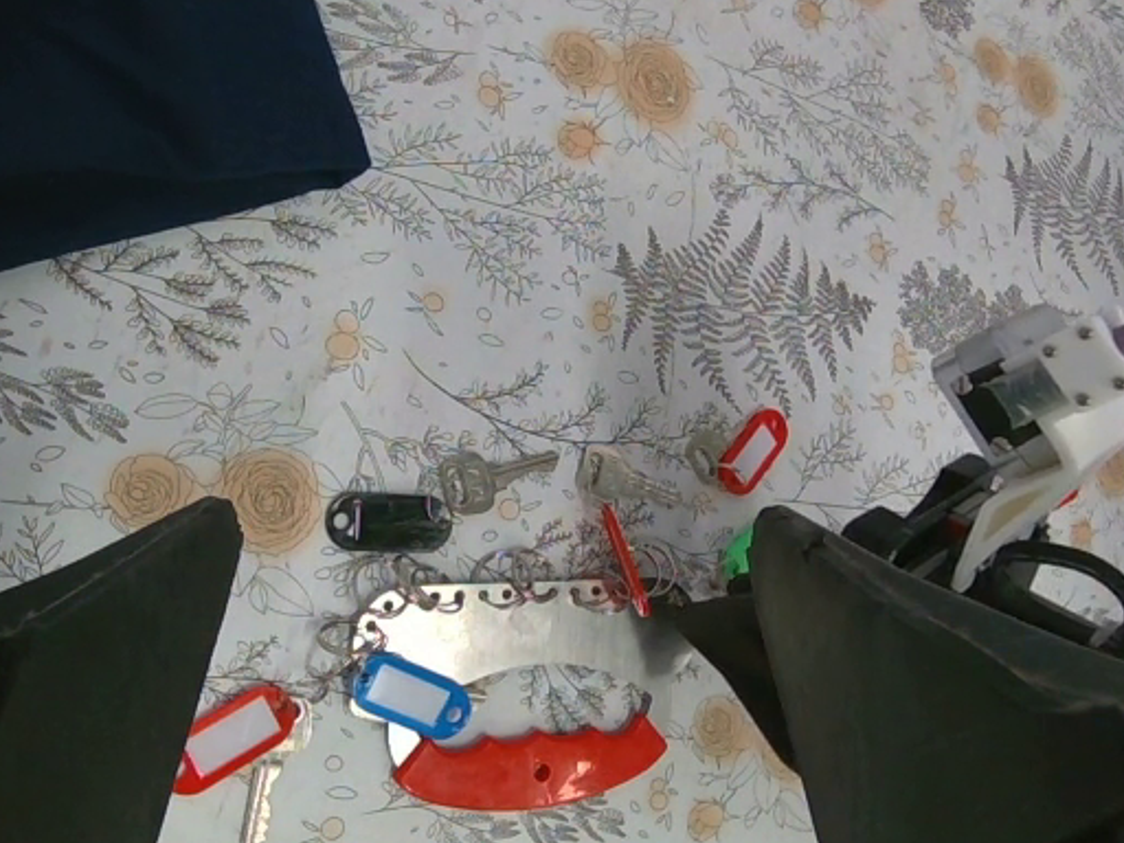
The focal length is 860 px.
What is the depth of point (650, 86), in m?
0.404
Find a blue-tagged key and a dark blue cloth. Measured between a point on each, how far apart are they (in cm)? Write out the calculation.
Blue-tagged key: pixel (394, 688), depth ~ 31.2 cm
Dark blue cloth: pixel (51, 62), depth ~ 27.1 cm
Offset across the image ~ 23.8 cm
Depth offset = 31.2 - 27.1 = 4.1 cm
Straight-line distance = sqrt(offset across the image**2 + depth offset**2) = sqrt(23.8**2 + 4.1**2) = 24.2 cm
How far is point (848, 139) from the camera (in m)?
0.453
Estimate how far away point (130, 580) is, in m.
0.109
